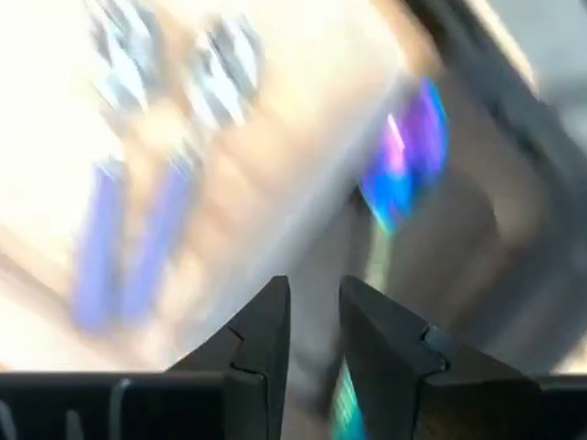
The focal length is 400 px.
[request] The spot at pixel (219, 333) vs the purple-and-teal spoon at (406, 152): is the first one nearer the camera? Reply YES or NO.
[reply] YES.
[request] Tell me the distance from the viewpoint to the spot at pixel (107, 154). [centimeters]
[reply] 20.4
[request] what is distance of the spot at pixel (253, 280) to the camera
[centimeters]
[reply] 23.1
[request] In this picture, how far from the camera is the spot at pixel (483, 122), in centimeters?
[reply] 25.4
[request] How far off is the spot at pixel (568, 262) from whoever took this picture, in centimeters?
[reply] 27.5
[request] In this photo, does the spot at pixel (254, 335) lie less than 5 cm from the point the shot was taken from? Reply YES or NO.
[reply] NO.
